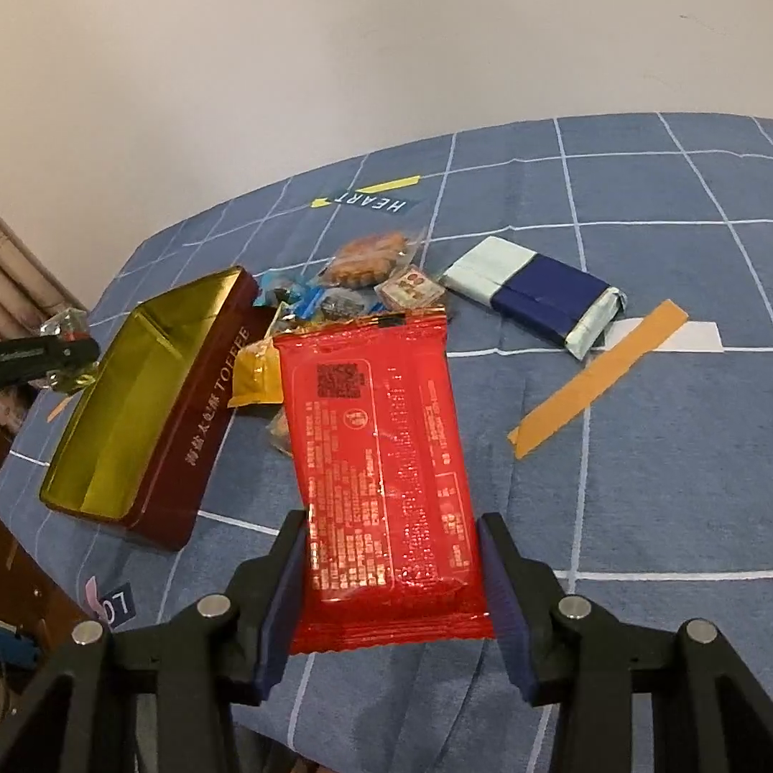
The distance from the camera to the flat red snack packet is 13 cm.
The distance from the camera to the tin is 28 cm.
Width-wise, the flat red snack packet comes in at 5 cm.
